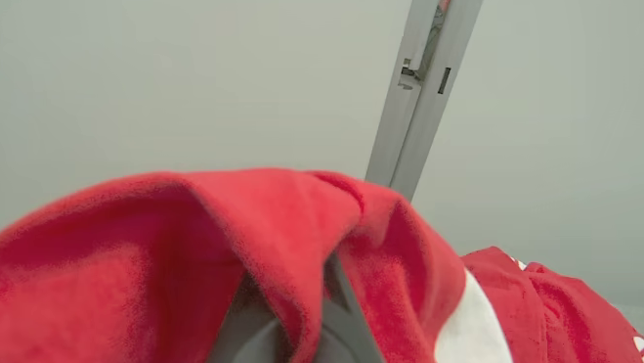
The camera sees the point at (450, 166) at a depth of 74 centimeters.
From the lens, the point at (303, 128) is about 70 centimeters away.
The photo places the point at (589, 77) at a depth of 69 centimeters.
